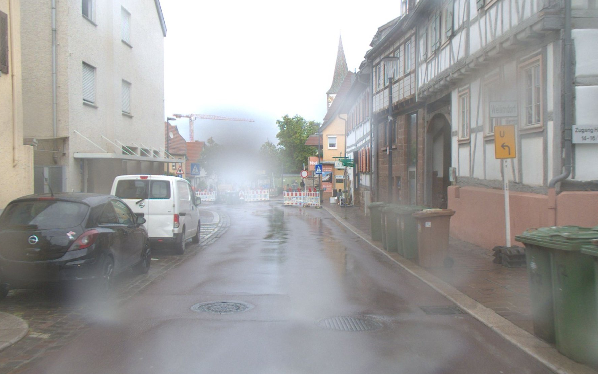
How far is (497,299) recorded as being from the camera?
731 cm

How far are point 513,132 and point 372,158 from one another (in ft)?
52.6

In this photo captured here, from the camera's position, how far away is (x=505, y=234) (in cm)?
1197

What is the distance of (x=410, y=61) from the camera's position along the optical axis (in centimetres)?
2130

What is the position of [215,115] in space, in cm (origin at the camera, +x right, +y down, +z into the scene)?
(-534, -438, 3468)

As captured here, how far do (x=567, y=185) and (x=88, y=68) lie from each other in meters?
15.9

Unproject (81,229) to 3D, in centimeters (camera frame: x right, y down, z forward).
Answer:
(-295, 55, 736)

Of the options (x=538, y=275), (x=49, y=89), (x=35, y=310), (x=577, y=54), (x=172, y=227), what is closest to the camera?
(x=538, y=275)

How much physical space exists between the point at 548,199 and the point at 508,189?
2283 millimetres

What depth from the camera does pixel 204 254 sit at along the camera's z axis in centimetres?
1316

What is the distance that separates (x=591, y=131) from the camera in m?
9.30

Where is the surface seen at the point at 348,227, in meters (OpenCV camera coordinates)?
(1.97, 1.51, 21.52)

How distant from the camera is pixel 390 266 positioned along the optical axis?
1090cm

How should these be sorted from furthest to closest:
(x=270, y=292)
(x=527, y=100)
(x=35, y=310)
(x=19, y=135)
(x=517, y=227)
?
(x=19, y=135) → (x=517, y=227) → (x=527, y=100) → (x=270, y=292) → (x=35, y=310)

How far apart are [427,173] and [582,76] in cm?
1042

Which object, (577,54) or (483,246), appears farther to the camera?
(483,246)

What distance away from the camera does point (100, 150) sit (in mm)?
19920

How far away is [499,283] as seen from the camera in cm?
849

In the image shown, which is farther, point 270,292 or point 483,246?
point 483,246

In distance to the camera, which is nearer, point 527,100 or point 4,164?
point 527,100

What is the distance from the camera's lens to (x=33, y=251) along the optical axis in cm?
719

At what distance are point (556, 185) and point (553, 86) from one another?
1.71 m

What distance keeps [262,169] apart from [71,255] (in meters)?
66.4
